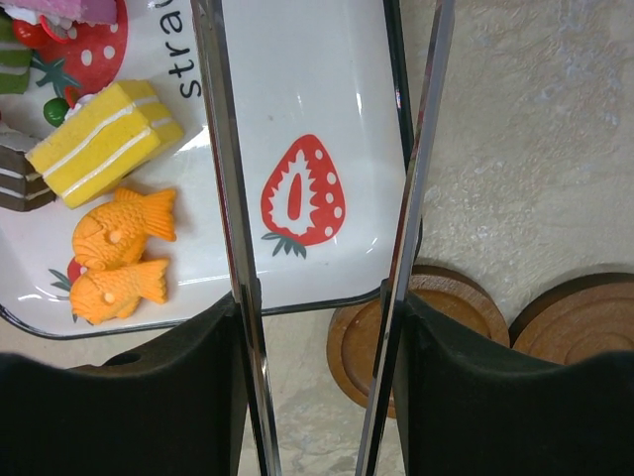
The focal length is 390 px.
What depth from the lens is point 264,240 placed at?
0.221 m

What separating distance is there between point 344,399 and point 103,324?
0.163 m

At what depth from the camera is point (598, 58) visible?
17.7 cm

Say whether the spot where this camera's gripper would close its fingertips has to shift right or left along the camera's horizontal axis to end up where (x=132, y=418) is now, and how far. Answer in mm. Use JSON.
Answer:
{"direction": "left", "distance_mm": 26}

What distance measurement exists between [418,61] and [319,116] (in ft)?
0.175

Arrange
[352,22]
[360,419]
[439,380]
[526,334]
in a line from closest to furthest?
[439,380] → [352,22] → [526,334] → [360,419]

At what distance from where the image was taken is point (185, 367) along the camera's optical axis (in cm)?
6.8

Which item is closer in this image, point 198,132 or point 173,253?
point 198,132

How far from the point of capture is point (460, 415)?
0.063 meters

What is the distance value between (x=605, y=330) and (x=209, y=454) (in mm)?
234

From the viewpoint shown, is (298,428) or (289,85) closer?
(289,85)

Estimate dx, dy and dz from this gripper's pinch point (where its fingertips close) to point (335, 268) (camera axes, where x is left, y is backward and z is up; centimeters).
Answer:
(-0.8, -7.3, 0.2)

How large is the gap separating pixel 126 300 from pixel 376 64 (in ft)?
0.616

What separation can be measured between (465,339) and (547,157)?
0.498 ft

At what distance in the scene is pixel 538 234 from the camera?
21.2 cm

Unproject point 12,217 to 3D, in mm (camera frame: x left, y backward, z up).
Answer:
(185, -228, 15)

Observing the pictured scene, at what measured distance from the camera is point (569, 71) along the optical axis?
0.180 m

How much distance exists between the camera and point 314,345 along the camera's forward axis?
253 mm

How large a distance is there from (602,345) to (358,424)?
0.165 m

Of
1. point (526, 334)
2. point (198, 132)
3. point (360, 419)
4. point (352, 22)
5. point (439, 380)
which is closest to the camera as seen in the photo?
point (439, 380)

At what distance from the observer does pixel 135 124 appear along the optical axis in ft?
0.573

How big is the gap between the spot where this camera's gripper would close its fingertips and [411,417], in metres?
0.064

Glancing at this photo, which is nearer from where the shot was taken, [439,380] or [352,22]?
[439,380]

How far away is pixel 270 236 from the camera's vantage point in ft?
0.723

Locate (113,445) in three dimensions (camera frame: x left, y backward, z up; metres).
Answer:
(0.028, -0.051, -0.027)

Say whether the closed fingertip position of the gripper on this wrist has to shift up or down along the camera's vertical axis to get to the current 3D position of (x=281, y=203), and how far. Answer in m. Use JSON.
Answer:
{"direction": "up", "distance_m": 0.037}

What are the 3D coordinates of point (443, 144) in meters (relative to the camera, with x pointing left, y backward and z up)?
(-0.061, -0.198, 0.050)
